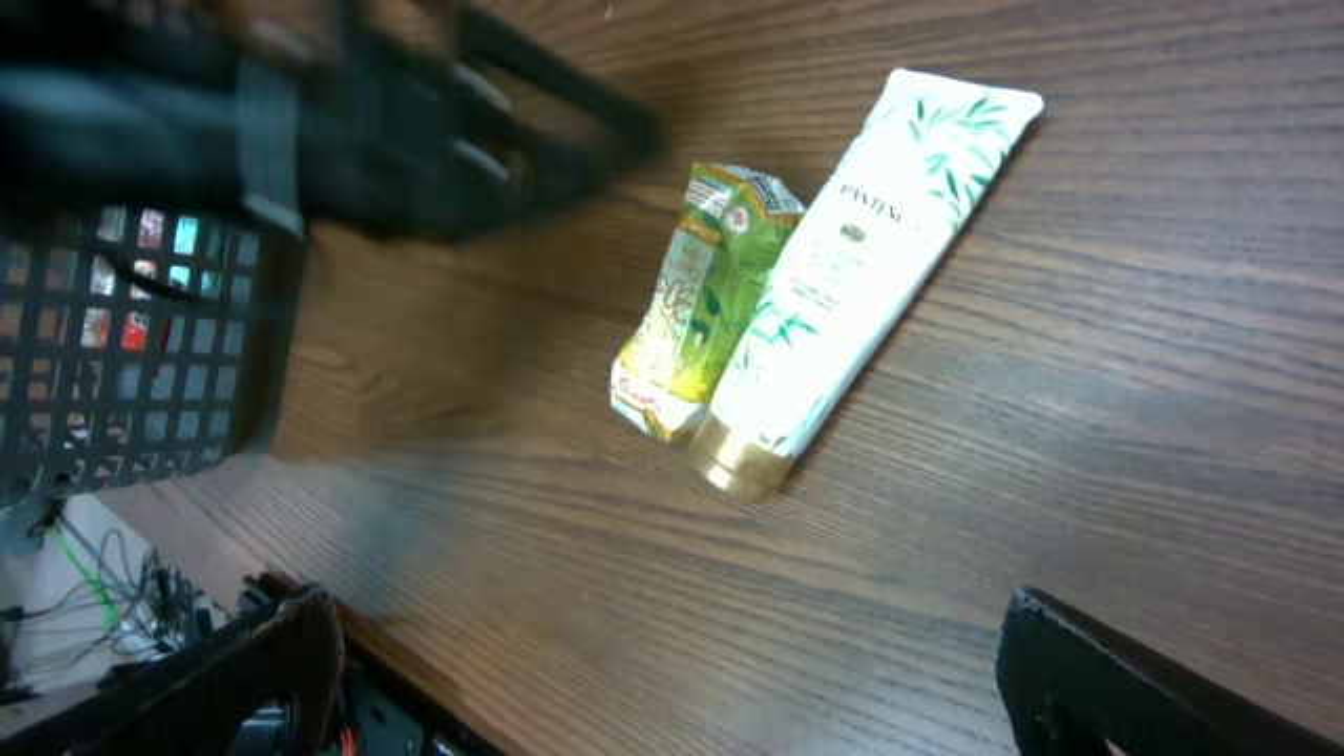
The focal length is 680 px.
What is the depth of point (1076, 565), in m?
0.280
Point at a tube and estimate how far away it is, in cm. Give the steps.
Location: (927, 156)
Endpoints: (707, 476), (971, 84)
Apparent size = sqrt((971 - 707)**2 + (476 - 84)**2) = 473 px
Real size ~ 21.3 cm
Distance from the camera = focal length * real size / apparent size = 680 * 21.3 / 473 = 30.6 cm
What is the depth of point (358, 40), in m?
0.195
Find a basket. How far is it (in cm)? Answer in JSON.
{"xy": [141, 376], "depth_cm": 48.5}
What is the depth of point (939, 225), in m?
0.292
